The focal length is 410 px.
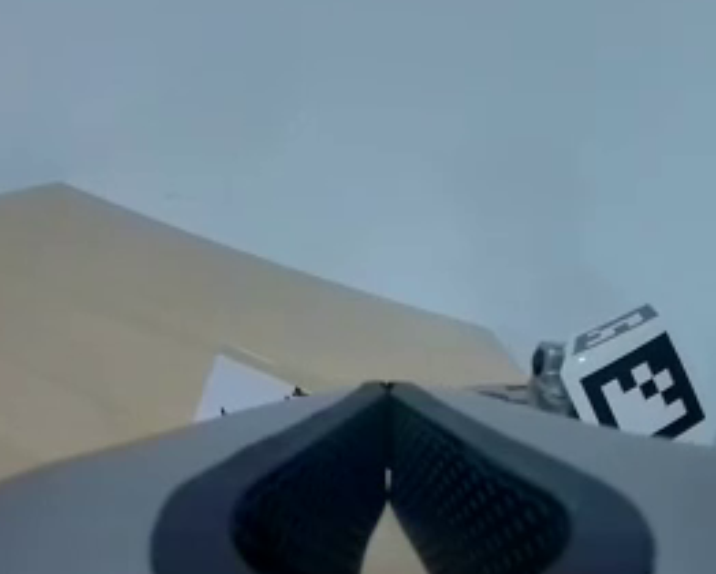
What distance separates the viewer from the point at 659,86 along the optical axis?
74.0cm

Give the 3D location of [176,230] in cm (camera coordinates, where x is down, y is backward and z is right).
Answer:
(-9.9, -78.1, -36.0)

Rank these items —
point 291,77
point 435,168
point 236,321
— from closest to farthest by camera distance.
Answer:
point 236,321 < point 291,77 < point 435,168

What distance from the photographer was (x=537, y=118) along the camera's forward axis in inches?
29.85

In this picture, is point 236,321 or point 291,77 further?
point 291,77

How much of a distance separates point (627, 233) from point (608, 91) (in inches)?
13.50

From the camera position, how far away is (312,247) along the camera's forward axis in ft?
2.751

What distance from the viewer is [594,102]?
2.458 ft

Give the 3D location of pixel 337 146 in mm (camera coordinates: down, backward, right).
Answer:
(-269, -761, -42)

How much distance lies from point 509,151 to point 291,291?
1.697ft

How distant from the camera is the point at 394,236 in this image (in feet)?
2.752

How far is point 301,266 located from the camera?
33.61 inches

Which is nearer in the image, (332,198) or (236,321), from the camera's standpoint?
(236,321)

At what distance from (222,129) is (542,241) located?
28.24 inches

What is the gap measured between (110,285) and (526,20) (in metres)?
0.874

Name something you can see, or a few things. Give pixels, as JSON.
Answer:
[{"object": "card", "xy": [241, 381]}]

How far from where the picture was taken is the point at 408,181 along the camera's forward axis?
2.612 feet

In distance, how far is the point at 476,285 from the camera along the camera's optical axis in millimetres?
895
